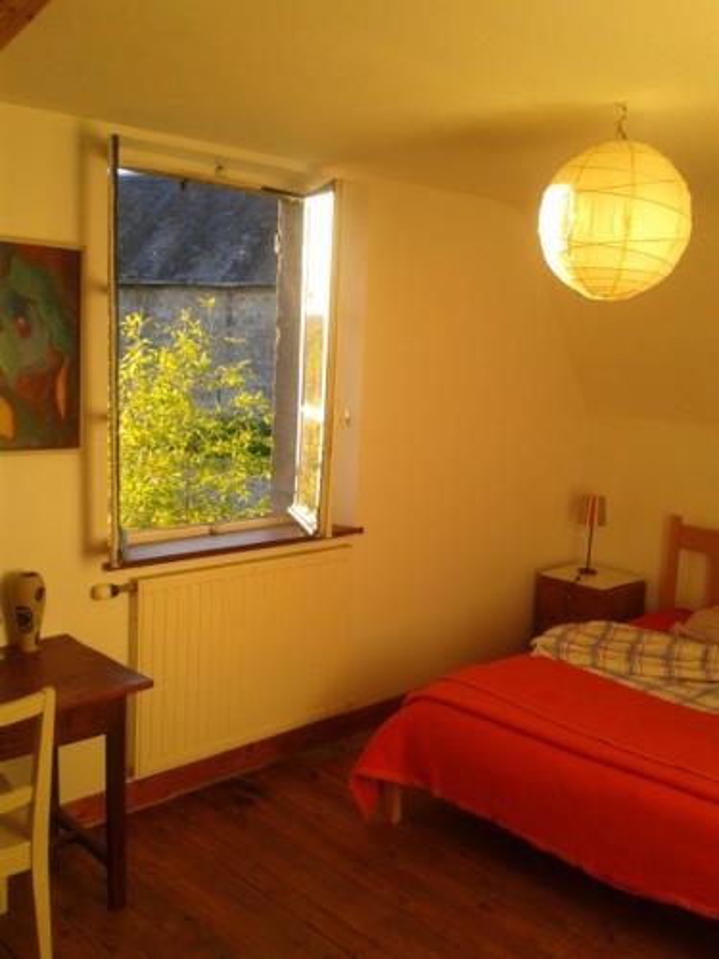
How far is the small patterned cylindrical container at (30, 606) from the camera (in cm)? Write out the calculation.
Endpoints: (27, 571), (27, 653)
Actual size: about 23.7 cm
Apparent size = 653 - 571 = 82 px
Focal length: about 910 px
Distance = focal length * actual size / apparent size = 910 * 23.7 / 82 = 263.0 cm
